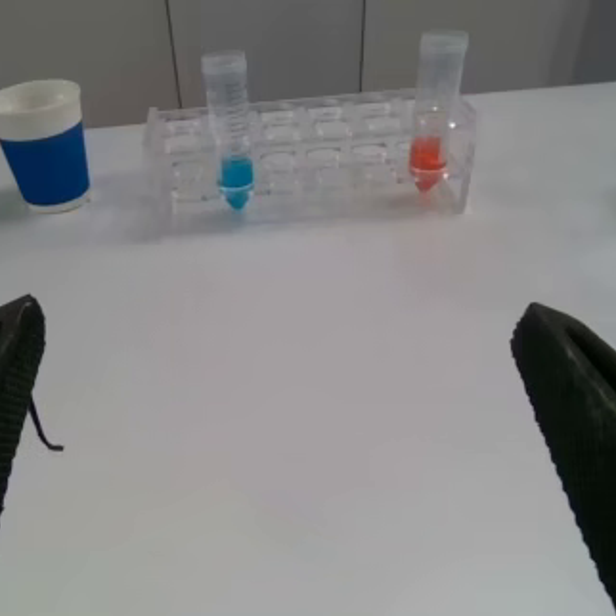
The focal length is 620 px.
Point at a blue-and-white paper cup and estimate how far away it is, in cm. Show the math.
Pixel: (33, 111)
Opposite edges: (29, 83), (43, 211)
Size in the image = √((43 − 29)² + (211 − 83)²) = 129 px
True size ≈ 10.5 cm
Distance from the camera = focal length × true size / size in the image = 620 × 10.5 / 129 = 50.5 cm
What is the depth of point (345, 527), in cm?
27.6
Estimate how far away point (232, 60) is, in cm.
43.7
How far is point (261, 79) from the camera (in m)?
1.34
